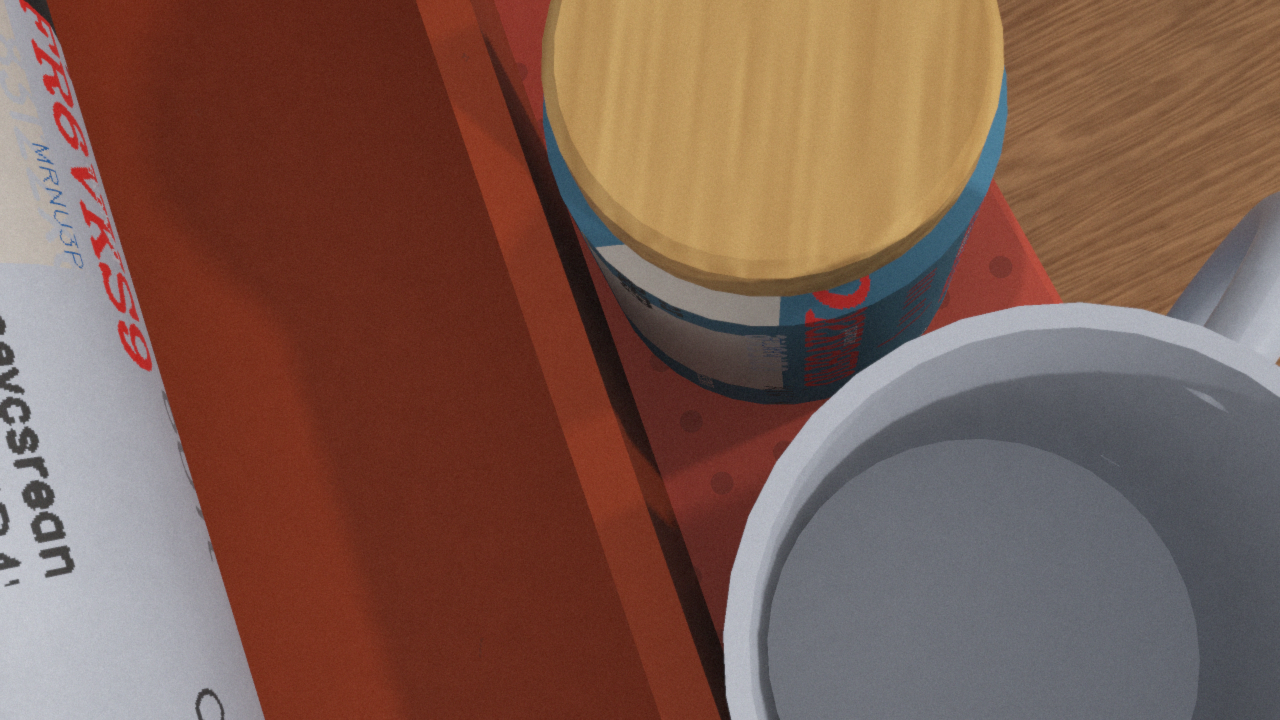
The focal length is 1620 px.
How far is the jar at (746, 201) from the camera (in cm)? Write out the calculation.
Physical size: about 5.9 cm
Endpoints: (564, 201), (982, 201)
Size in the image = 982 - 564 = 418 px
Distance = focal length * physical size / size in the image = 1620 * 5.9 / 418 = 22.9 cm
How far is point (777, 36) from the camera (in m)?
0.21
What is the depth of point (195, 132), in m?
0.32
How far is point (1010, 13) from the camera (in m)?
0.95
